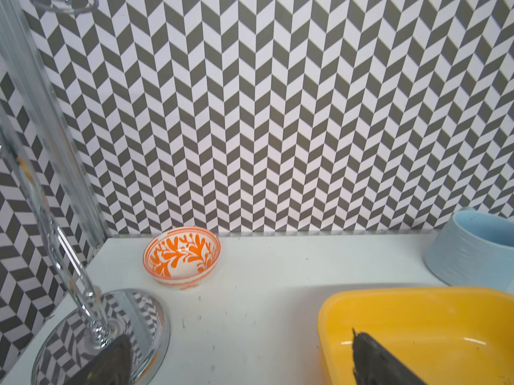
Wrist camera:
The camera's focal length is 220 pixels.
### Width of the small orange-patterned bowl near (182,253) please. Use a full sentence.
Measured across, the small orange-patterned bowl near (182,253) comes to 11.2 cm.

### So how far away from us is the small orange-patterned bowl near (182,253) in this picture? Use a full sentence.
The camera is separated from the small orange-patterned bowl near (182,253) by 38.7 cm.

